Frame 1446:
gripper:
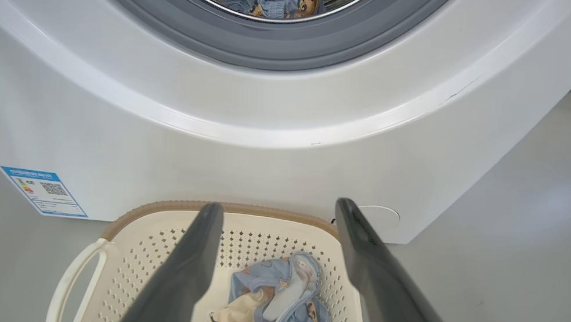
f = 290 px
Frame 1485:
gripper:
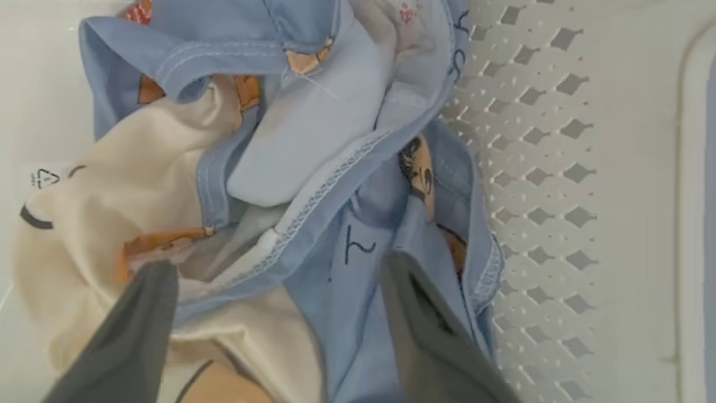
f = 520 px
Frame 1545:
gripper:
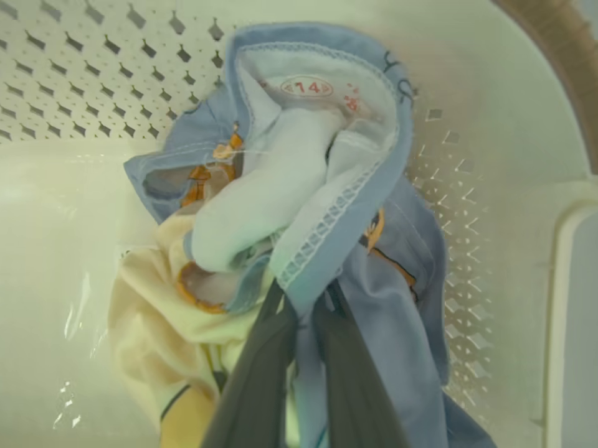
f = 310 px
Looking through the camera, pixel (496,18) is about 7 cm away.
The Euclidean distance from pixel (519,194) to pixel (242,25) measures 11 cm.
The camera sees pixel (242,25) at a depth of 10 cm.
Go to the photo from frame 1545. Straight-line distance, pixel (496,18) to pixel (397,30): 3 cm.
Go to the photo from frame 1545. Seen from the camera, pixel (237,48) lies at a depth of 10 cm.
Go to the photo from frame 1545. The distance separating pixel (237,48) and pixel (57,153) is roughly 14 cm.
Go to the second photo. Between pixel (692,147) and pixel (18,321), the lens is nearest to pixel (692,147).
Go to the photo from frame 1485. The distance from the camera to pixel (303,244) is 12 cm.
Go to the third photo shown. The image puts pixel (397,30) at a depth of 9 cm.
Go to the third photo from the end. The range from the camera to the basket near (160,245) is 33 cm.
